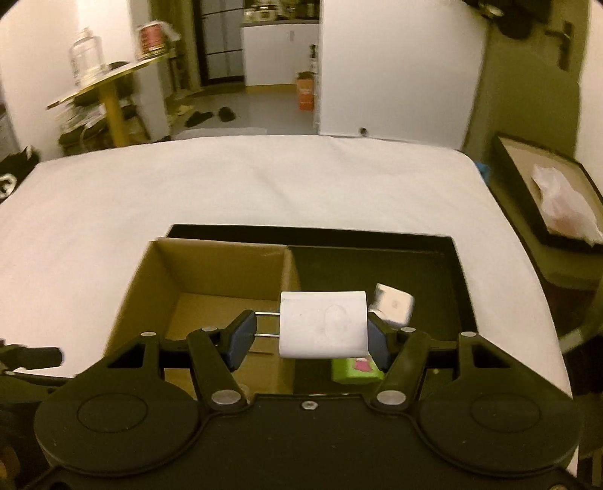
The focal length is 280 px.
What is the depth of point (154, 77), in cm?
136.1
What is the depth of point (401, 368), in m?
0.069
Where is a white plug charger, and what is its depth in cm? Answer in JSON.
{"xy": [324, 324], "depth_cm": 12.3}
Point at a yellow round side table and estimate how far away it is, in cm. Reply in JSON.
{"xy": [109, 86], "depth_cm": 72.4}
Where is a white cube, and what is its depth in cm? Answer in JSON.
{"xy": [392, 303], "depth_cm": 27.5}
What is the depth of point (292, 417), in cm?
5.1
